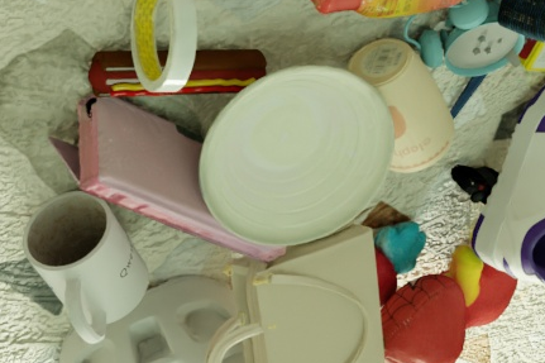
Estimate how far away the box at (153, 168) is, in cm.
102.8
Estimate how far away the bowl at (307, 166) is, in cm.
101.6
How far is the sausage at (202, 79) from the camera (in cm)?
96.2
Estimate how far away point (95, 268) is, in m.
0.995
